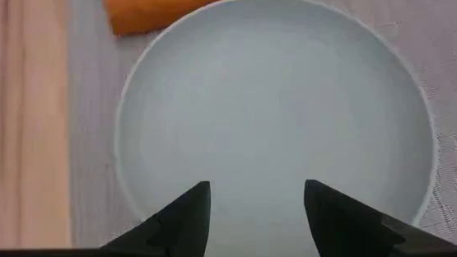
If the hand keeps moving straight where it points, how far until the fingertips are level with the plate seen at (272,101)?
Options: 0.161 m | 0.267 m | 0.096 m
0.096 m
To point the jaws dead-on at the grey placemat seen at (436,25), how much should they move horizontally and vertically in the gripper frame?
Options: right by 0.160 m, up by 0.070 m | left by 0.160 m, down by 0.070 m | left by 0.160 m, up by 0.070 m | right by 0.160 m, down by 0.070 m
right by 0.160 m, up by 0.070 m
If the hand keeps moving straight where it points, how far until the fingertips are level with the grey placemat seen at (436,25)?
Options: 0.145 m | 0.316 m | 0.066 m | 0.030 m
0.145 m
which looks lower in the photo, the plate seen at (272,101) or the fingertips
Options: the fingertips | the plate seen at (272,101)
the fingertips
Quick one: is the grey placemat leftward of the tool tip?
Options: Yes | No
No
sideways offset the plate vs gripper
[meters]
Right by 0.019 m.
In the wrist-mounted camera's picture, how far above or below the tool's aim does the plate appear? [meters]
Up by 0.016 m.
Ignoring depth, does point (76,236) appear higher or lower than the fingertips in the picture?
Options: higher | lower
lower
